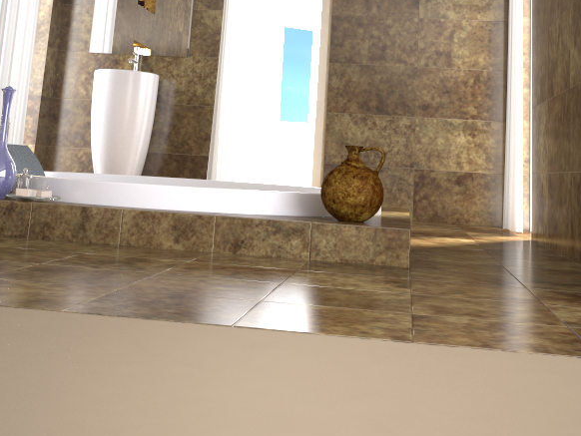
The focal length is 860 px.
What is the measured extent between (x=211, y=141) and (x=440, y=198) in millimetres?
1666

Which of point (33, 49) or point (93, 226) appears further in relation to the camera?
point (33, 49)

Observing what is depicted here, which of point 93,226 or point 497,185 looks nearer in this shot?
point 93,226

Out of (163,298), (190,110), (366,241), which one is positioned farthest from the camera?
(190,110)

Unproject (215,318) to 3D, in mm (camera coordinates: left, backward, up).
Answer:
(147, -1795, -187)

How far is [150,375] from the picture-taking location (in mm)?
1315

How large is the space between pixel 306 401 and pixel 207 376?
0.17m

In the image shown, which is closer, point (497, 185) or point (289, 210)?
point (289, 210)

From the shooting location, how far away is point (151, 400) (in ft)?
3.89

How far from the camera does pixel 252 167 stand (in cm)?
627

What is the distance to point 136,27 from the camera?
20.9 ft

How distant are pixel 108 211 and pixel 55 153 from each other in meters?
3.56

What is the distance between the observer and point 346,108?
621 cm

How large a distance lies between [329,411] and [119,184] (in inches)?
87.1

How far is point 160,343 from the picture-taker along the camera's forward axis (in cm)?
154

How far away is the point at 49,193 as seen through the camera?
327cm

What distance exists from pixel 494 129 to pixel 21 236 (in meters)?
3.80

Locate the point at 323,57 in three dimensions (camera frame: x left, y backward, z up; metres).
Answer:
(-0.25, -6.31, 1.16)

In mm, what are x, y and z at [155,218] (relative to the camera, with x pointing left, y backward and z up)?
(471, -3121, 4)

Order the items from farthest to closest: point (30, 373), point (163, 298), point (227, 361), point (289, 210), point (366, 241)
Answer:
point (289, 210)
point (366, 241)
point (163, 298)
point (227, 361)
point (30, 373)

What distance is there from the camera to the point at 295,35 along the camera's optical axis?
72.8 ft

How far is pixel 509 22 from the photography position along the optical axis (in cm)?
554

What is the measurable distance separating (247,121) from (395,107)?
3.52ft
